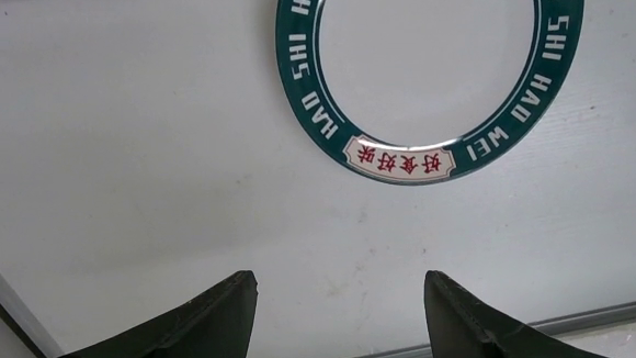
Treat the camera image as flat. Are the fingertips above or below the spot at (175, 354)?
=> above
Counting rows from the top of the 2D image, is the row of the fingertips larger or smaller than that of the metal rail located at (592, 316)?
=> smaller
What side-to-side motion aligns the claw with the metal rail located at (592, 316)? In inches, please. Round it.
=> right by 10 in
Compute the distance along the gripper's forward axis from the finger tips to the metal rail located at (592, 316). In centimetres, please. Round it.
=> 12 cm
